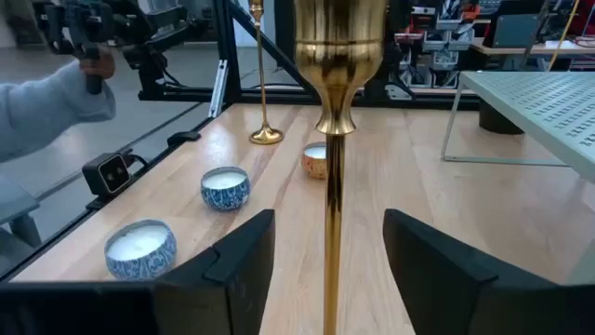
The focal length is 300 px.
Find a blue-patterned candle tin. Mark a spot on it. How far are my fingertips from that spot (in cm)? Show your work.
Where the fingertips would meet: at (328, 219), depth ≈ 10.9 cm
Blue-patterned candle tin: at (226, 199), depth ≈ 36.7 cm
Ahead = object depth − fingertip depth = 36.7 − 10.9 = 25.8 cm
Right of the fingertips ≈ -9.9 cm
Down from the fingertips ≈ 1.9 cm
Distance = √(ahead² + right² + down²) = √(25.8² + (-9.9)² + 1.9²) = 27.7 cm
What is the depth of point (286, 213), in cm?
37.6
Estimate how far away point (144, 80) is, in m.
0.802
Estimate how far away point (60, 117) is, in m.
0.485
